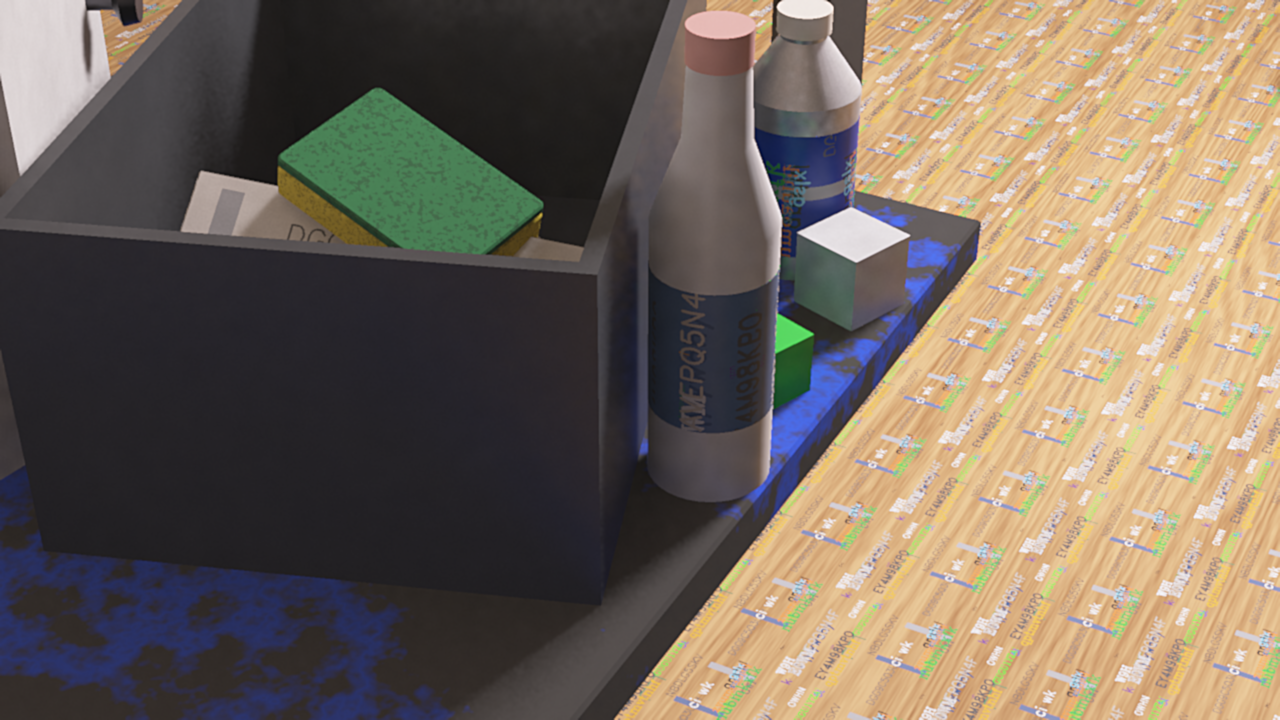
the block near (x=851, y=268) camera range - 101.4 centimeters
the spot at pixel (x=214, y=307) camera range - 78.2 centimeters
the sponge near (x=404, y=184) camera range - 88.2 centimeters
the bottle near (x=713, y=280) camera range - 83.6 centimeters
